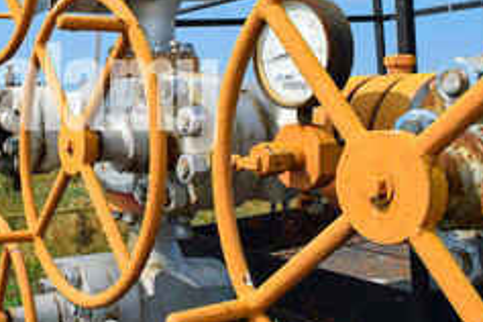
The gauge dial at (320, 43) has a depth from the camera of 977 millimeters.
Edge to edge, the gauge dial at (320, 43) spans 106 millimeters.
